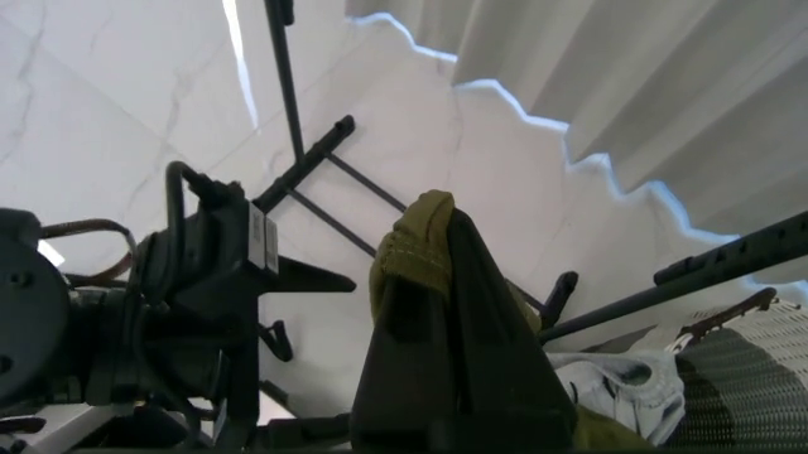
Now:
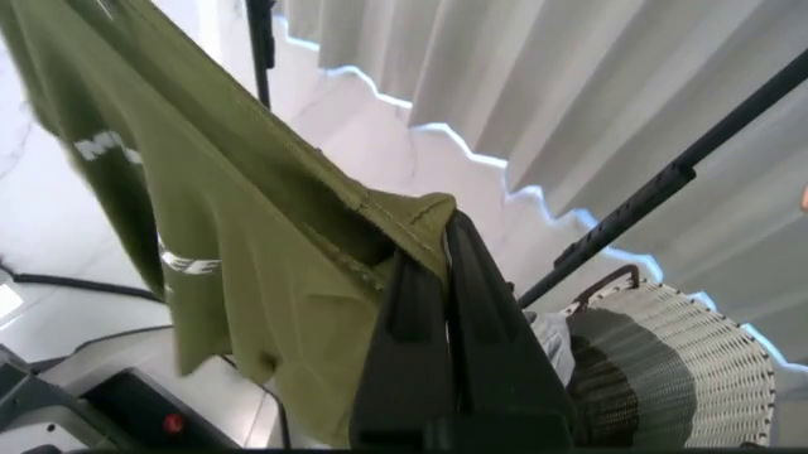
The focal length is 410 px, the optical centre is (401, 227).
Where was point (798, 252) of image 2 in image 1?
out of view
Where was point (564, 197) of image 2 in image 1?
[641, 170]
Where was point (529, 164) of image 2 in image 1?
[601, 131]
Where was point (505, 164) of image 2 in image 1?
[566, 127]
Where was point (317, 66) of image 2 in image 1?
[344, 14]
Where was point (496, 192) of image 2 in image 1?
[556, 161]
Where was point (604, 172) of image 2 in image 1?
[697, 141]
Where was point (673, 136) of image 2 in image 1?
[805, 96]
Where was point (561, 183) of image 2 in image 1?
[637, 151]
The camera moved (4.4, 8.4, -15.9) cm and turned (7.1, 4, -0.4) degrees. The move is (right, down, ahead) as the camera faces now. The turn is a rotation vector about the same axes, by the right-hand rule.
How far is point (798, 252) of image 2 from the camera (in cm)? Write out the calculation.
Same point in image 1: out of view, so can't triangulate
Estimated depth ≈ 101.6 cm
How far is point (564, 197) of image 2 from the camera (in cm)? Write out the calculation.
Same point in image 1: (641, 170)
Lens distortion: small
Corrected for the turn = (641, 170) rotated by (-7.1, -4, 0.4) degrees = (602, 224)
Disparity in x = 602 − 564 = 38 px
Pixels from centre = 602 − 401 = 201 px
Depth = (focal length × move right − pixels from centre × move ahead) ÷ disparity = (410 × 4.4 − 201 × (-15.9)) ÷ 38 = (1804 − (-3195.9)) ÷ 38 = 4999.9 ÷ 38 = 131.6 cm
